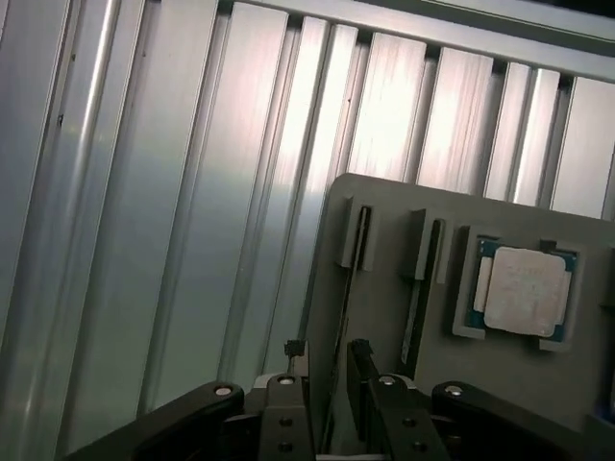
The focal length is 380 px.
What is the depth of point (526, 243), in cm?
20.7
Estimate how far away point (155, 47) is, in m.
0.21
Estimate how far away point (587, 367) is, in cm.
20.7
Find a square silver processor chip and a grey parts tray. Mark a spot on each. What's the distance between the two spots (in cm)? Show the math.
Square silver processor chip: at (528, 279), depth ≈ 19.2 cm
Grey parts tray: at (398, 263), depth ≈ 20.4 cm
Offset in the image plane ≈ 6.5 cm
Depth offset = 20.4 − 19.2 = 1.2 cm
Distance = √(offset in the image plane² + depth offset²) = √(6.5² + 1.2²) = 6.6 cm
